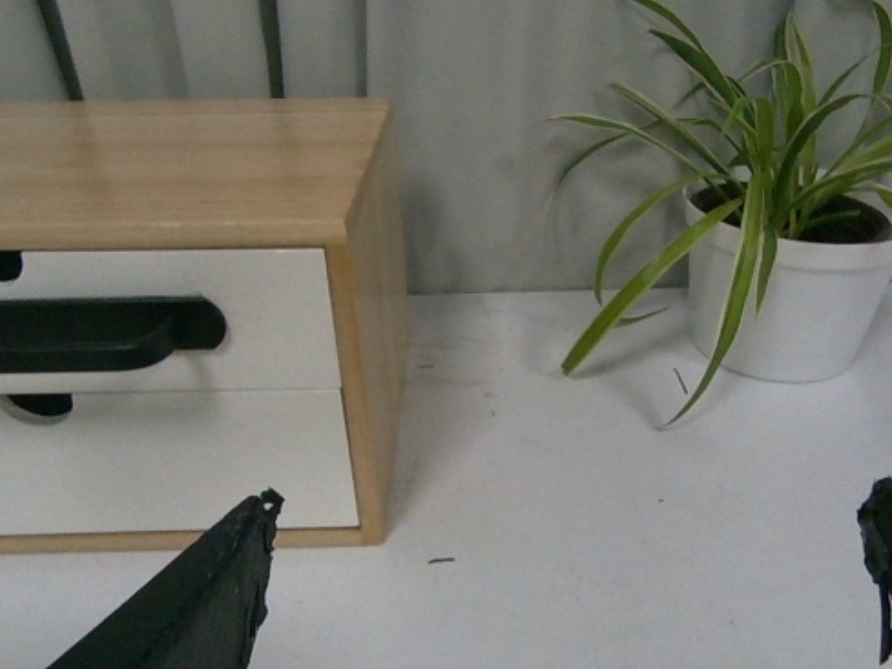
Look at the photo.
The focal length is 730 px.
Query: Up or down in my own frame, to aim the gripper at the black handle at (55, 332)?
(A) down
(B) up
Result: (A) down
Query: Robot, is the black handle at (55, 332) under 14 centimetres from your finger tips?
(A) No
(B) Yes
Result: (A) No
